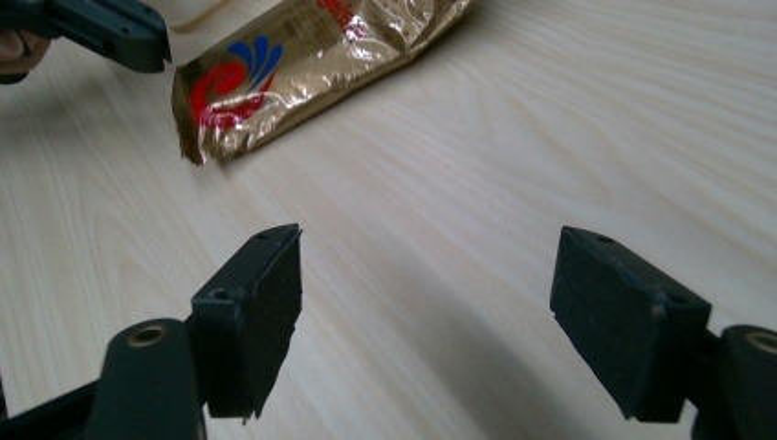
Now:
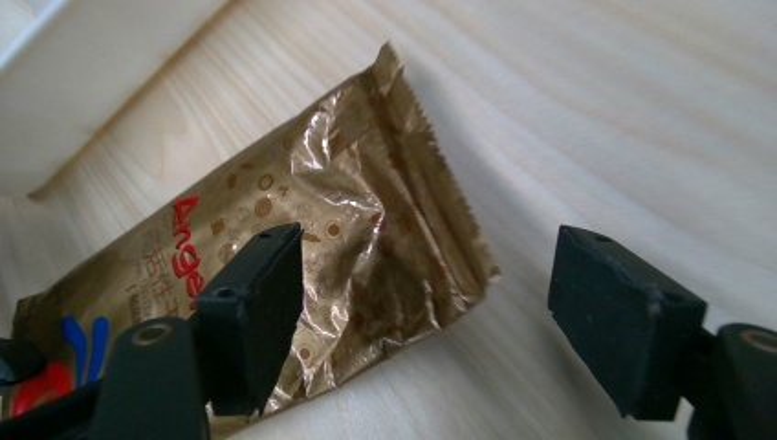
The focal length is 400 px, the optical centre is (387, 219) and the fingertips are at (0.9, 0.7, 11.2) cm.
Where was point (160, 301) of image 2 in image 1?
[308, 20]
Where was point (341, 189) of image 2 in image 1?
out of view
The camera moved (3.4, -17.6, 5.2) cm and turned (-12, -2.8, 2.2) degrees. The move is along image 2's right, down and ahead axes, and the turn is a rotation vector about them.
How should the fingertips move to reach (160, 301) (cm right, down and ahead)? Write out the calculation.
Same point in image 1: (308, 20)
Lens distortion: small
With the camera's turn undone = (308, 20) rotated by (12, 2.8, -2.2) degrees = (308, -92)
Parallax in y = -92 - 301 = -393 px
Pixels from centre = -92 - 219 = -311 px
Depth = (focal length * move down - pixels from centre * move ahead) / parallax = (400 * (-17.6) - (-311) * 5.2) / (-393) = (-7040 - (-1617.2)) / (-393) = -5422.8 / (-393) = 13.8 cm
Right of the camera = (x - centre x) * depth / focal length = (160 - 387) * 13.8 / 400 = -7.8 cm
Down from the camera = (y - centre y) * depth / focal length = (301 - 219) * 13.8 / 400 = 2.8 cm
Offset = (right, down, depth) - fingertips = (-7.8, 2.8, 13.8) - (0.9, 0.7, 11.2) = (-8.7, 2.1, 2.6) cm
Between the fingers? no
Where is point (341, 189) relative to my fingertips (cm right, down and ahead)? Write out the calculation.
Same point in image 1: out of view, so can't triangulate
Depth ~ 11.9 cm
Right of the camera = (x - centre x) * depth / focal length = (341 - 387) * 11.9 / 400 = -1.4 cm
Down from the camera = (y - centre y) * depth / focal length = (189 - 219) * 11.9 / 400 = -0.9 cm
Offset = (right, down, depth) - fingertips = (-1.4, -0.9, 11.9) - (0.9, 0.7, 11.2) = (-2.3, -1.6, 0.7) cm
Between the fingers? maybe
